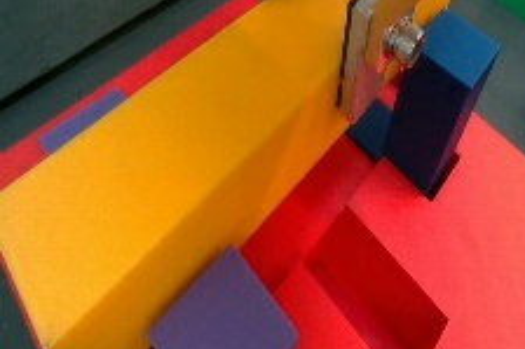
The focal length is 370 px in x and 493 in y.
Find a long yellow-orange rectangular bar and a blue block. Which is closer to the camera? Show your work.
Long yellow-orange rectangular bar: at (99, 240), depth ≈ 8.8 cm
Blue block: at (437, 99), depth ≈ 16.4 cm
Depths: 8.8 < 16.4
Closer to the camera: long yellow-orange rectangular bar
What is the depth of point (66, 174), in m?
0.10
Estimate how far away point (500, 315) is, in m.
0.17
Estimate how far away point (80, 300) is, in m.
0.08
